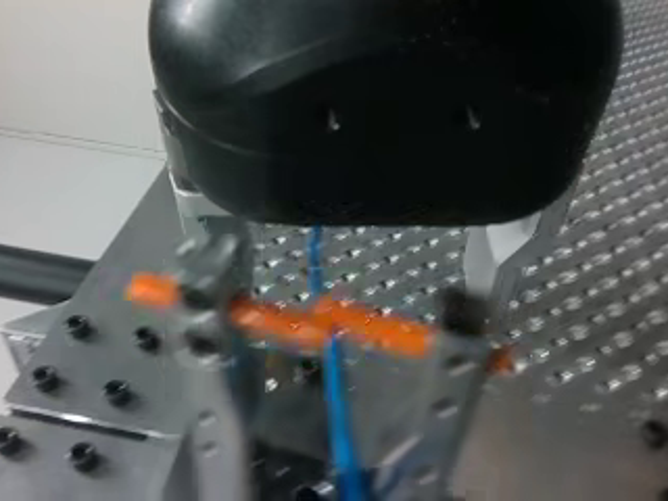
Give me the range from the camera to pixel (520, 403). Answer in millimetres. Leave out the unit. 267
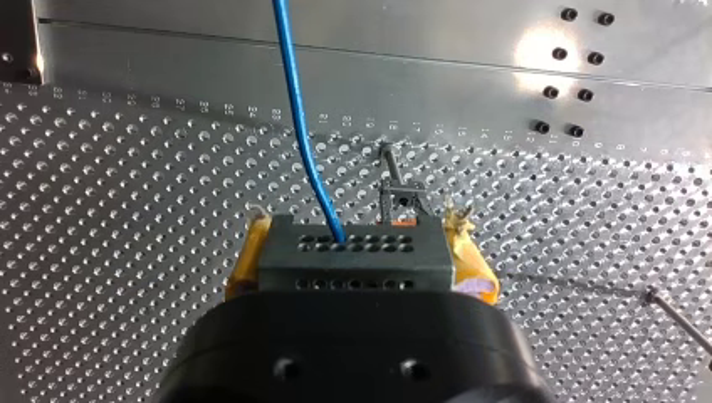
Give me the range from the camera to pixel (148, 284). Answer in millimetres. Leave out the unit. 485
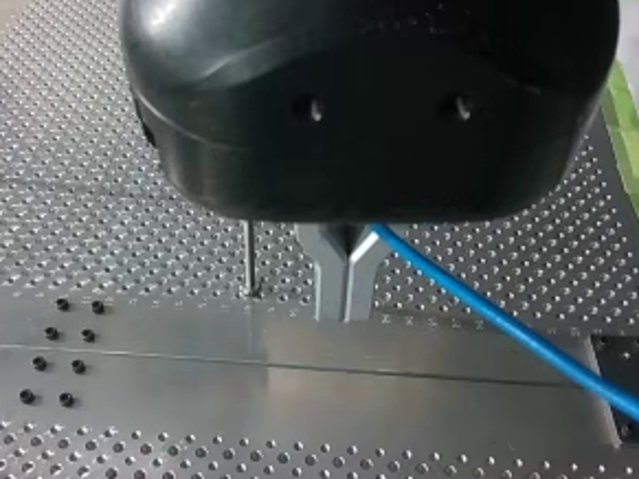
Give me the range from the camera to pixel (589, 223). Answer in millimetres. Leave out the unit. 674
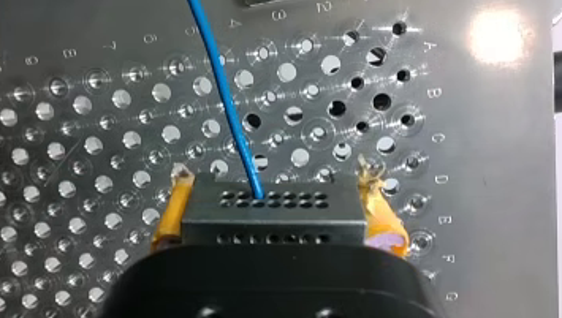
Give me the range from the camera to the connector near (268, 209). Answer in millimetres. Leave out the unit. 114
